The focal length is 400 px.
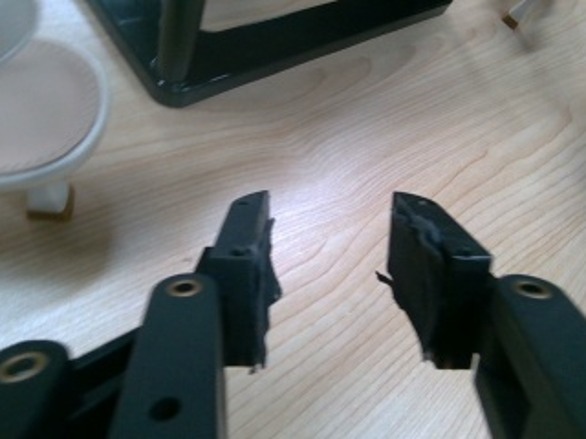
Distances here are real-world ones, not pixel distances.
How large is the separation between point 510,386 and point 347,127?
190 millimetres

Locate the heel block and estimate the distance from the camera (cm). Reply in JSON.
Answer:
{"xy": [48, 198], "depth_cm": 15.2}

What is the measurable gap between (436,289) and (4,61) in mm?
124

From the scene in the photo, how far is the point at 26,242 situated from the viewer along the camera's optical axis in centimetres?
15.3

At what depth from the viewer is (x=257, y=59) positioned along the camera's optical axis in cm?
22.0

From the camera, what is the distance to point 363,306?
198mm

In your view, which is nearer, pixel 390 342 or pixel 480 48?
pixel 390 342

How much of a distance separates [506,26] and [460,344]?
1.253 ft

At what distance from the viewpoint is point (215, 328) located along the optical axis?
6.4cm

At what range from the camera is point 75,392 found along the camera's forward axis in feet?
0.202

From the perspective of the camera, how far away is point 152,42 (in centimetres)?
19.5

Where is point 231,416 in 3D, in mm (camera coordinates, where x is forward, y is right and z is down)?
(157, -24, 78)

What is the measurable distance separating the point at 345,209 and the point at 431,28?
194 millimetres

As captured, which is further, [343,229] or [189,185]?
[343,229]

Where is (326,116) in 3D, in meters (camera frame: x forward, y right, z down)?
(0.237, 0.020, -0.062)

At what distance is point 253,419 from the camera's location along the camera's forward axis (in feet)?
0.524

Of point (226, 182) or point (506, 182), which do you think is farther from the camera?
point (506, 182)

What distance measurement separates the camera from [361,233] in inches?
8.44
